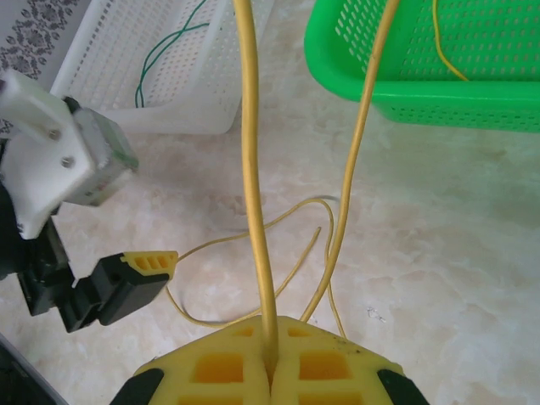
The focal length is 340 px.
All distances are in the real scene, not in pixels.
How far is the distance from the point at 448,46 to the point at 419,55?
2.5 cm

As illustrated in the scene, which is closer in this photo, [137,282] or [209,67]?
[137,282]

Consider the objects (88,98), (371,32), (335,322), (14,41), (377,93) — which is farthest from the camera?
(14,41)

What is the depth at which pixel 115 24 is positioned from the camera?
46.9 cm

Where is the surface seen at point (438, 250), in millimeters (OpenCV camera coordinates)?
(127, 36, 249)

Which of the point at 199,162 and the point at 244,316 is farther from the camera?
the point at 199,162

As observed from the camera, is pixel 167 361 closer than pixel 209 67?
Yes

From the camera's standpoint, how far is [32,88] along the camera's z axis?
0.161m

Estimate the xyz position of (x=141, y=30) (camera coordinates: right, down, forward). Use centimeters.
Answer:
(-19.1, -25.6, 49.5)

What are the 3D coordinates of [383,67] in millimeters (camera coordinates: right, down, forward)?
(105, -126, 310)

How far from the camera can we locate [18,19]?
62.0 cm

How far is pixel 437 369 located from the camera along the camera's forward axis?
0.225 metres

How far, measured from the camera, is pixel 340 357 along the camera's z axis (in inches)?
2.72

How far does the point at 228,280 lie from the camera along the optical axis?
1.079 ft

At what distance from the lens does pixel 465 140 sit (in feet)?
0.873

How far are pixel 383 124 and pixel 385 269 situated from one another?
0.434ft

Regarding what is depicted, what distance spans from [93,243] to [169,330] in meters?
0.191

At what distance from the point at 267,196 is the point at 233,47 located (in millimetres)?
158

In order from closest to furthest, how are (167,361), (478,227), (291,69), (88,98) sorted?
1. (167,361)
2. (478,227)
3. (291,69)
4. (88,98)

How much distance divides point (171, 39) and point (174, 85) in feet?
0.315

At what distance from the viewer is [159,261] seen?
24.8cm

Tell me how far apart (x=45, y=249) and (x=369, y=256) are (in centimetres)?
22.8

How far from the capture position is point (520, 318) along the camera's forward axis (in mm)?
213
